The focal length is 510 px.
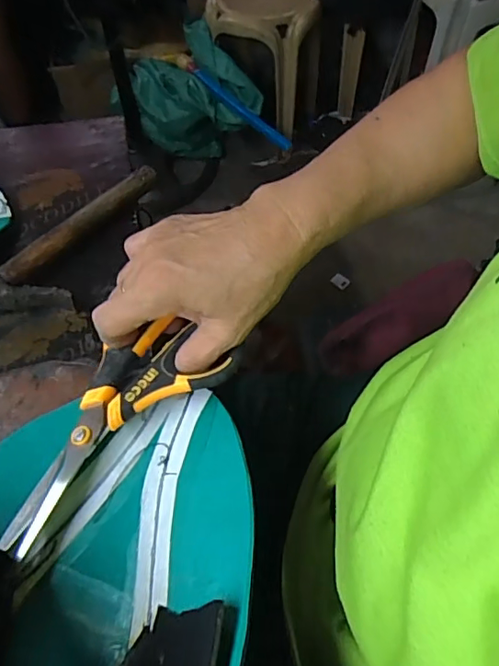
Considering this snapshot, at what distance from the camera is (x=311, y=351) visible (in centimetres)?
68.6

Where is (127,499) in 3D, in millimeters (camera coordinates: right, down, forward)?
(-68, 92, 301)

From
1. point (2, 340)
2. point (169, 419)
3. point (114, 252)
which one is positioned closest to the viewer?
point (169, 419)

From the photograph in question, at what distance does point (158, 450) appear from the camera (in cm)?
31.3

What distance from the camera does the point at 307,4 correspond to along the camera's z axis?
126.0cm

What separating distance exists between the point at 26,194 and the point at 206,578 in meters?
0.388

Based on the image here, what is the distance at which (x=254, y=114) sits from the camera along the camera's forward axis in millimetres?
1358

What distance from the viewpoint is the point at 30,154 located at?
0.517 metres

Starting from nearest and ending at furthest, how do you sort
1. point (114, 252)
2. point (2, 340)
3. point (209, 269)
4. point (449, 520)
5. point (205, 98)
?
point (449, 520) → point (209, 269) → point (2, 340) → point (114, 252) → point (205, 98)

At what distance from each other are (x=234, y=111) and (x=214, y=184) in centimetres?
25.4

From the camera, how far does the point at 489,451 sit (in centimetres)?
20.1

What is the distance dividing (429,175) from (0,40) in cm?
158.5

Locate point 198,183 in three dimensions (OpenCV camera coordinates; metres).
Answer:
(-0.156, -0.459, 1.545)

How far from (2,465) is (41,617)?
0.080 meters

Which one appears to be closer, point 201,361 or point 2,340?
point 201,361

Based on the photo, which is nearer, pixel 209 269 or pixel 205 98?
pixel 209 269

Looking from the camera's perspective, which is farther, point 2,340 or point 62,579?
point 2,340

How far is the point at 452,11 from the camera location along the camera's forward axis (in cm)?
108.6

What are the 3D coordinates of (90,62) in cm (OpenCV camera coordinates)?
(-49.2, -84.2, 155.3)

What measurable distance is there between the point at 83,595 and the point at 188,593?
0.199ft

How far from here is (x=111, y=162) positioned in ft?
1.681

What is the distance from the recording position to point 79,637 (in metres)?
0.269

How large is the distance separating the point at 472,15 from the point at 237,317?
1188mm
